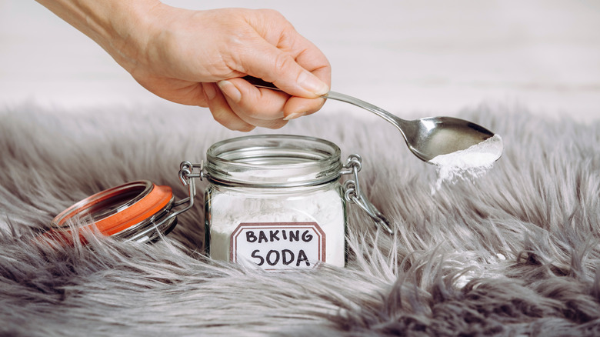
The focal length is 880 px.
- How far is the metal clasp @ (358, 195) located from the metal spoon @ (416, 129)? Measure in centimetres. Roughly is fine. Return JSON.
- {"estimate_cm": 6}
